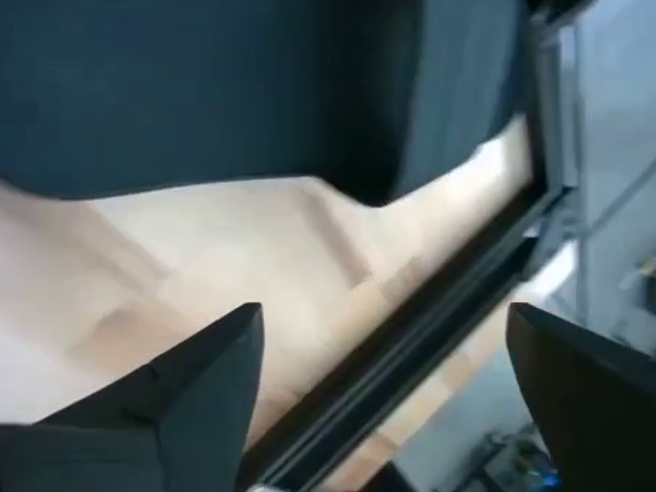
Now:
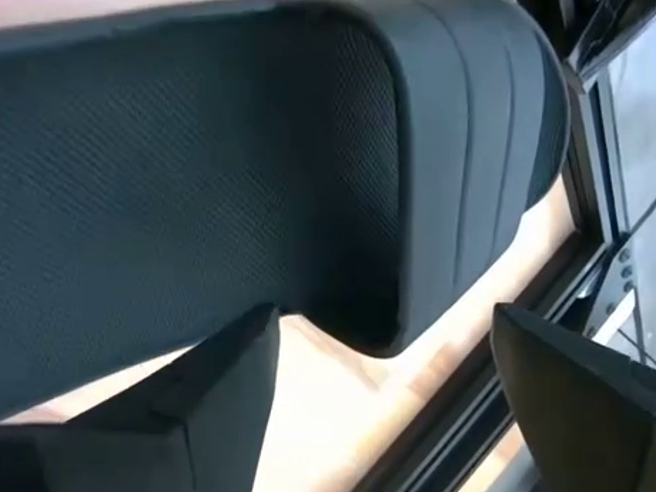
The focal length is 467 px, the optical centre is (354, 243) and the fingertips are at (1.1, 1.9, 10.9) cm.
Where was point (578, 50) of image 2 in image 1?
[542, 13]
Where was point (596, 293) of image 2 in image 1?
[541, 236]
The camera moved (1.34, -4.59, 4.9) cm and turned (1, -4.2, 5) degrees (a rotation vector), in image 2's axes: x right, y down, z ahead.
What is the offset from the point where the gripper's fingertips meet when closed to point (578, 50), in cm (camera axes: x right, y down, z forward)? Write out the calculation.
Same point in image 1: (542, 13)
Lens distortion: small
Without the rotation = (542, 13) rotated by (-1, 4.2, -5) degrees = (560, -1)
Shift in y = -1 - 50 = -51 px
Pixels from centre = -1 - 243 = -244 px
Depth = (focal length * move down - pixels from centre * move ahead) / shift = (467 * (-4.59) - (-244) * 4.9) / (-51) = (-2143.53 - (-1195.6)) / (-51) = -947.93 / (-51) = 18.6 cm
Right of the camera = (x - centre x) * depth / focal length = (578 - 354) * 18.6 / 467 = 8.9 cm
Down from the camera = (y - centre y) * depth / focal length = (50 - 243) * 18.6 / 467 = -7.7 cm
From the fingertips = (right, down, depth) - fingertips = (8.9, -7.7, 18.6) - (1.1, 1.9, 10.9) = (7.8, -9.6, 7.7) cm
If I closed now, would that point be between the fingertips? no
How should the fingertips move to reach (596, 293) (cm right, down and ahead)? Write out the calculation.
Same point in image 1: (541, 236)
Lens distortion: small
Without the rotation = (541, 236) rotated by (-1, 4.2, -5) degrees = (581, 226)
Shift in y = 226 - 293 = -67 px
Pixels from centre = 226 - 243 = -17 px
Depth = (focal length * move down - pixels from centre * move ahead) / shift = (467 * (-4.59) - (-17) * 4.9) / (-67) = (-2143.53 - (-83.3)) / (-67) = -2060.23 / (-67) = 30.7 cm
Right of the camera ~ 16.1 cm
Down from the camera ~ 3.3 cm
From the fingertips = (right, down, depth) - fingertips = (16.1, 3.3, 30.7) - (1.1, 1.9, 10.9) = (15.0, 1.4, 19.8) cm
If I closed now, would that point be between the fingertips? no
